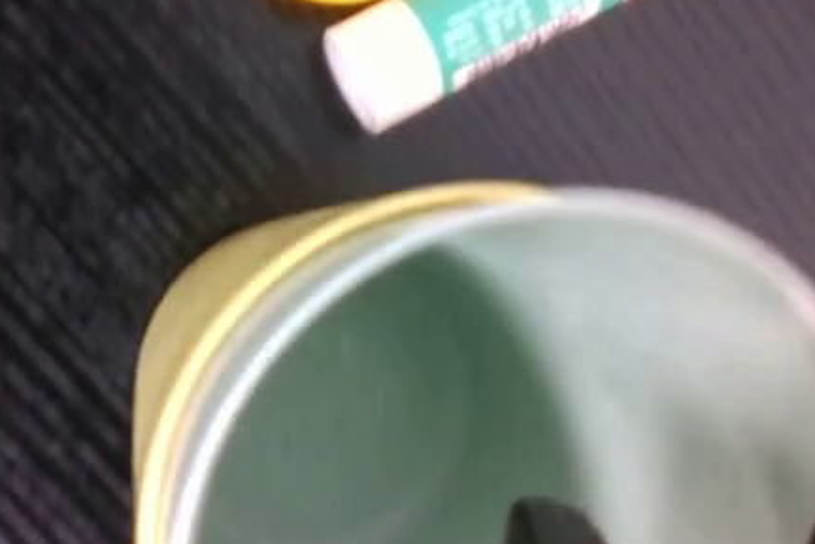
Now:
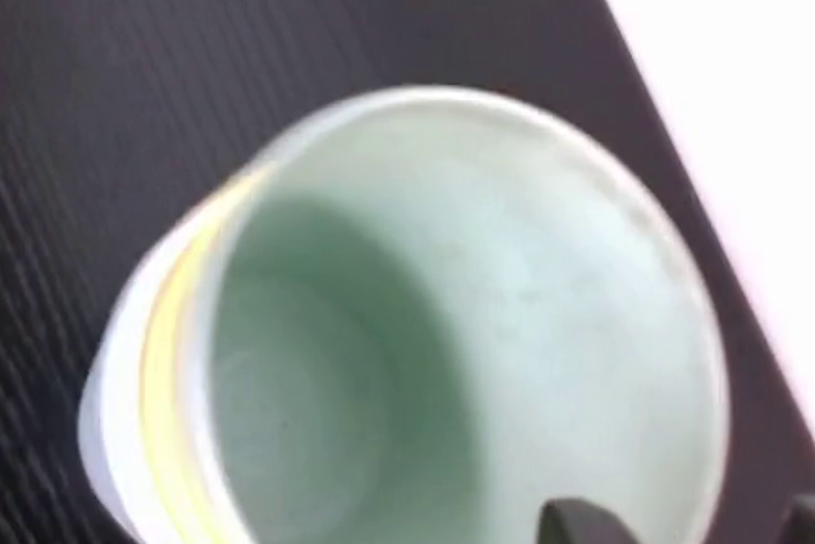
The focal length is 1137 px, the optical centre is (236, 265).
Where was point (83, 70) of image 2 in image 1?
out of view
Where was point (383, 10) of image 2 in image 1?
out of view
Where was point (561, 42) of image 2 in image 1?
out of view
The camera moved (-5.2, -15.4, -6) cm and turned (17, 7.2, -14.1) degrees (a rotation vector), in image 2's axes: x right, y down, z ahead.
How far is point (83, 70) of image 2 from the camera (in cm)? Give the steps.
In image 1: out of view, so can't triangulate
Depth by eye ≈ 31.9 cm
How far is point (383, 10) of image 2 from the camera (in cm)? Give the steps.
In image 1: out of view, so can't triangulate
Depth by eye ≈ 35.0 cm
